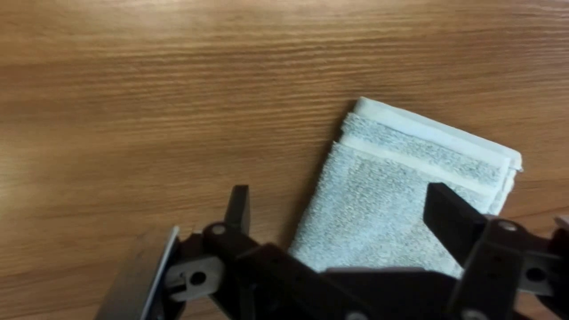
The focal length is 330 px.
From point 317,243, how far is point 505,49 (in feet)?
0.74

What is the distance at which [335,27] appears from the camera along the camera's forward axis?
0.25 m

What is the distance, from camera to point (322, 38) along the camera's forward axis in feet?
0.81

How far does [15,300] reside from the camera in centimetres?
27.6

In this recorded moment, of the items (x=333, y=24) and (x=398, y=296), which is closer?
(x=398, y=296)

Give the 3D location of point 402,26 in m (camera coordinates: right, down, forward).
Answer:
(0.091, -0.105, 0.254)

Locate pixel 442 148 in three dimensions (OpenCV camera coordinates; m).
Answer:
(0.127, -0.010, 0.265)

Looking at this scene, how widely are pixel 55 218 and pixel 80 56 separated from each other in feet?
0.42

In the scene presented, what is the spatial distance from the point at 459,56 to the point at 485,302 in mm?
248

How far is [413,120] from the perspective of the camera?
0.26 metres

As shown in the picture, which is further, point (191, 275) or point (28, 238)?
point (28, 238)

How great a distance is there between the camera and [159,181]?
0.26m

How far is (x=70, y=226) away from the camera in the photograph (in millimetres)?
263

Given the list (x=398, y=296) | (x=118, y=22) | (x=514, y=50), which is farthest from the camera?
(x=514, y=50)

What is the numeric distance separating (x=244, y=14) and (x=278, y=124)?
8.4 centimetres

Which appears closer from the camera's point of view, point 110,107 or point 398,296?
point 398,296

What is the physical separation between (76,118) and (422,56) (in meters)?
0.27

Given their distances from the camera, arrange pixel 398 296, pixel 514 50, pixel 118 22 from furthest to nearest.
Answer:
pixel 514 50 > pixel 118 22 > pixel 398 296

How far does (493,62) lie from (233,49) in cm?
21.5

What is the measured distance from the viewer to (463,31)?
0.859 feet

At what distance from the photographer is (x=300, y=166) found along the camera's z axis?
27.7 cm

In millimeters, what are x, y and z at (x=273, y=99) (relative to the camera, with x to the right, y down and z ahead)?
(-10, -49, 257)

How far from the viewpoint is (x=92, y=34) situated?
8.82 inches
